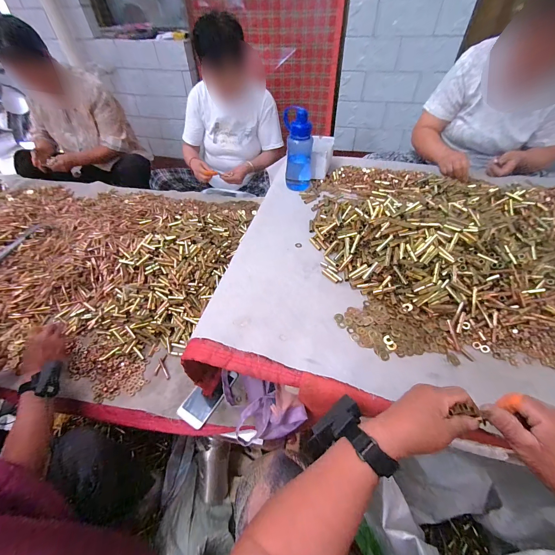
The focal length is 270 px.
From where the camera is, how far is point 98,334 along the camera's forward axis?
28.90 inches

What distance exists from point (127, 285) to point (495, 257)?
909 millimetres

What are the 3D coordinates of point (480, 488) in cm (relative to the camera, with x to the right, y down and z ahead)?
(39.6, 41.1, 52.0)

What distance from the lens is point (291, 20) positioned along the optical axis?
137.5cm

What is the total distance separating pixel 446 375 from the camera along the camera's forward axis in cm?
44.3

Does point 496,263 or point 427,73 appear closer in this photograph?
point 496,263

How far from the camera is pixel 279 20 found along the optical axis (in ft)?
4.556

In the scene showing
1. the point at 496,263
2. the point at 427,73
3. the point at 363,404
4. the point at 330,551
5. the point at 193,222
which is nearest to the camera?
the point at 330,551

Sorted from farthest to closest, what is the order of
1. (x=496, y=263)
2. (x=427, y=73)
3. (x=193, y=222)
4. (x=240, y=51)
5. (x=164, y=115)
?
(x=164, y=115) → (x=427, y=73) → (x=240, y=51) → (x=193, y=222) → (x=496, y=263)

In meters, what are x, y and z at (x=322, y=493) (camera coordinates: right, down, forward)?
(0.051, 0.247, 0.306)

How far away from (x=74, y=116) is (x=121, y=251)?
1.137 metres

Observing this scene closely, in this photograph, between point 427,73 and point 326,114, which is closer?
point 427,73

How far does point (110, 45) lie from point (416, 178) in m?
1.942

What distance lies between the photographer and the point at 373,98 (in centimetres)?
145.0

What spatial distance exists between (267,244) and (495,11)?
196.9cm

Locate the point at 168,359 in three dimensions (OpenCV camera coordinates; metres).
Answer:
(-0.276, 0.208, 0.678)

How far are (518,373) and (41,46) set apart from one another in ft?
6.987

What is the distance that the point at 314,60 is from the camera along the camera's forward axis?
1.442 metres

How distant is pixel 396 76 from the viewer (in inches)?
53.50

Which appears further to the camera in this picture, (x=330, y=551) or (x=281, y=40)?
(x=281, y=40)

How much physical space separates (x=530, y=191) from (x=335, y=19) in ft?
3.995

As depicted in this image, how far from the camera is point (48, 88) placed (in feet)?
4.454

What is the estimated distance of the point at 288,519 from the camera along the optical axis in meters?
0.295
